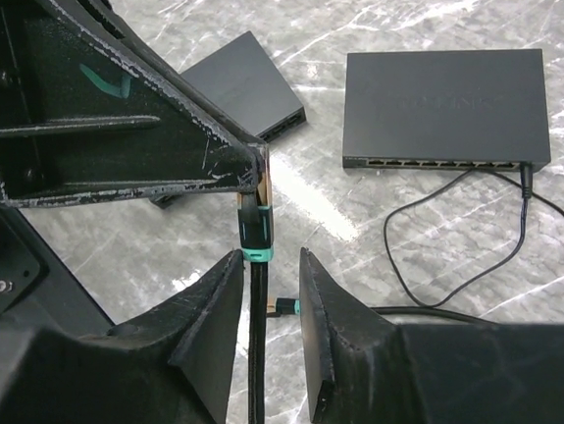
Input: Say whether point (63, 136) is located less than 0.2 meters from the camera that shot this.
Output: yes
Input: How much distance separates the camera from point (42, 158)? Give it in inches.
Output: It's roughly 5.1 inches from the lens.
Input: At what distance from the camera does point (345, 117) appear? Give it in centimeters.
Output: 32.7 centimeters.
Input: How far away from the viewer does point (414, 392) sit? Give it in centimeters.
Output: 3.1 centimeters, roughly.
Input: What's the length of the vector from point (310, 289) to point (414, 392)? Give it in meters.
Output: The distance is about 0.073 meters.
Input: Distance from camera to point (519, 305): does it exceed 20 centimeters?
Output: yes
